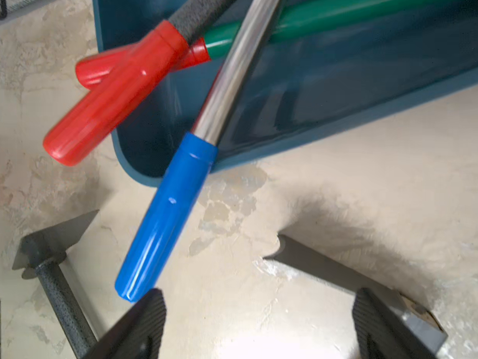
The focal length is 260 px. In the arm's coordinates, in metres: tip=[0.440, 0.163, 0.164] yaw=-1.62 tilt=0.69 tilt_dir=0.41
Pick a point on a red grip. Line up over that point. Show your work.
Red grip: at (109, 106)
Spot straight below the gripper: (317, 243)
Offset right in the image ≈ -0.116 m
Offset up in the image ≈ 0.092 m
Image right, in the arm's axes = (cos(yaw), sin(yaw)) = (cos(-1.62), sin(-1.62)) = (-0.049, -0.999)
Image up, in the arm's axes = (-sin(yaw), cos(yaw)) = (0.999, -0.049)
Move = offset right × image right + offset up × image up = -0.116 × (-0.049, -0.999) + 0.092 × (0.999, -0.049) = (0.098, 0.111) m
Target = tip + move = (0.440, 0.163) + (0.098, 0.111) = (0.538, 0.274) m
Distance to move = √(0.098² + 0.111²) = 0.148 m
Lined up to begin with (within 0.02 m)? 0.148 ≥ 0.02, so no
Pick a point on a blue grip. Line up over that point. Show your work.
Blue grip: at (164, 218)
Spot straight below the gripper: (317, 243)
Offset right in the image ≈ -0.083 m
Offset up in the image ≈ 0.024 m
Image right, in the arm's axes = (cos(yaw), sin(yaw)) = (cos(-1.62), sin(-1.62)) = (-0.049, -0.999)
Image up, in the arm's axes = (-sin(yaw), cos(yaw)) = (0.999, -0.049)
Move = offset right × image right + offset up × image up = -0.083 × (-0.049, -0.999) + 0.024 × (0.999, -0.049) = (0.028, 0.082) m
Target = tip + move = (0.440, 0.163) + (0.028, 0.082) = (0.468, 0.245) m
Distance to move = √(0.028² + 0.082²) = 0.087 m
Lined up to begin with (within 0.02 m)? 0.087 ≥ 0.02, so no
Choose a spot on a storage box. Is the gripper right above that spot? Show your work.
Storage box: at (392, 106)
Spot straight below the gripper: (317, 243)
Offset right in the image ≈ 0.057 m
Offset up in the image ≈ 0.086 m
Image right, in the arm's axes = (cos(yaw), sin(yaw)) = (cos(-1.62), sin(-1.62)) = (-0.049, -0.999)
Image up, in the arm's axes = (-sin(yaw), cos(yaw)) = (0.999, -0.049)
Move = offset right × image right + offset up × image up = 0.057 × (-0.049, -0.999) + 0.086 × (0.999, -0.049) = (0.083, -0.061) m
Target = tip + move = (0.440, 0.163) + (0.083, -0.061) = (0.523, 0.102) m
Distance to move = √(0.083² + (-0.061)²) = 0.103 m
Lined up (within 0.02 m)? 0.103 ≥ 0.02, so no
